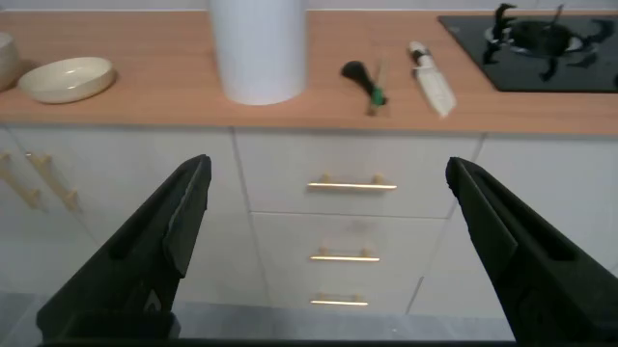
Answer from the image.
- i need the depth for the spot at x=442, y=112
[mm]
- 481 millimeters
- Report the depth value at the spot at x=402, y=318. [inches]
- 39.3 inches
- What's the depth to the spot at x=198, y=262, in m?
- 0.853 meters
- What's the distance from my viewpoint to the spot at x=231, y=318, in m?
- 1.005 meters
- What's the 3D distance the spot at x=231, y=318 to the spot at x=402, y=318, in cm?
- 53.9 centimeters
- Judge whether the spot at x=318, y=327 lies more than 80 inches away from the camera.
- no
